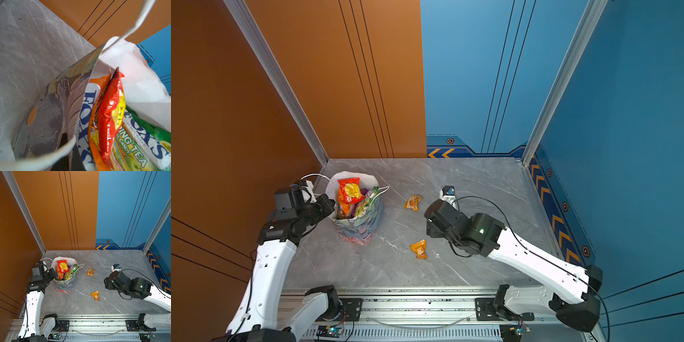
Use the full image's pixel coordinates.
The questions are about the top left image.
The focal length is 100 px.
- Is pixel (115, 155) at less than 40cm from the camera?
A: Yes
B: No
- A
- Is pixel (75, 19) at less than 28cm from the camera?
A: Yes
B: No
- B
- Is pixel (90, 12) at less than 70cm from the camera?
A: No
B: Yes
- B
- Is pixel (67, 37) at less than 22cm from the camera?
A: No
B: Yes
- A
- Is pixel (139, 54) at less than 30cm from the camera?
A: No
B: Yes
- B
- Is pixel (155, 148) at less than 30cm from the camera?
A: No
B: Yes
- B
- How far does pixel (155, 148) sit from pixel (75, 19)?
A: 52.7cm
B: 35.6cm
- A
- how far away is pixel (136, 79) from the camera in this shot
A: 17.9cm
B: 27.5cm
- A
